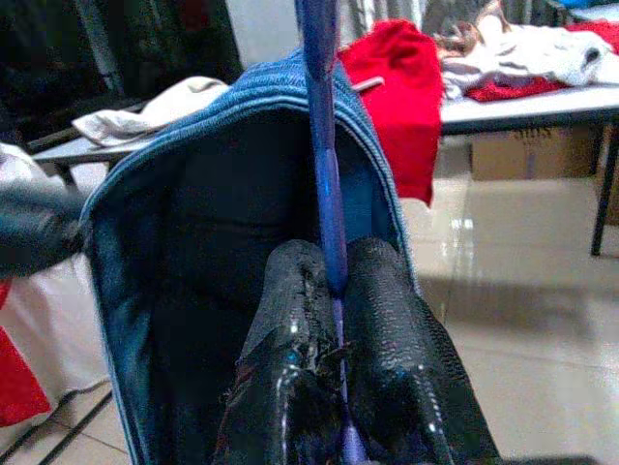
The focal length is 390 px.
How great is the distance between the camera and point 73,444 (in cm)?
107.5

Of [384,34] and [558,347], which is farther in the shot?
[558,347]

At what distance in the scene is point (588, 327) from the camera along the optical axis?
1022 millimetres

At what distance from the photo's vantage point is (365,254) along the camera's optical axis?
0.274 feet

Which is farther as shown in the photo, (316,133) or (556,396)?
(556,396)

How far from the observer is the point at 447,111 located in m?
0.64

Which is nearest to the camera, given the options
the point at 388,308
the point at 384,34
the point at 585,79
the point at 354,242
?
the point at 388,308

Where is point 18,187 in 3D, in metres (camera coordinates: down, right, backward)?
(-0.016, -0.113, -0.149)

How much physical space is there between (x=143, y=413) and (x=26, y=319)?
1.11 m

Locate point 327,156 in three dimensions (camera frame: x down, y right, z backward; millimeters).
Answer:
(-15, 3, -80)

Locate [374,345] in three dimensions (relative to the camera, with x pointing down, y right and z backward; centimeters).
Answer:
(1.8, 1.0, -6.1)

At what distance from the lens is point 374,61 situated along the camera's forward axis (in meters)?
0.73

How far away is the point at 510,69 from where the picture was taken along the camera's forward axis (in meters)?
0.64

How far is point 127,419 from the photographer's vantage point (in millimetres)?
179

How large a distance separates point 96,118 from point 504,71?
0.93m

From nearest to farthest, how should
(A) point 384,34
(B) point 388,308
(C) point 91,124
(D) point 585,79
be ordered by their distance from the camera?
(B) point 388,308, (D) point 585,79, (A) point 384,34, (C) point 91,124

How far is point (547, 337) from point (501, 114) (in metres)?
0.73

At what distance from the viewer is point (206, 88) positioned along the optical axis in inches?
46.36

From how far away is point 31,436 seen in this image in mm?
1134

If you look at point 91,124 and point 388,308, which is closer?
point 388,308
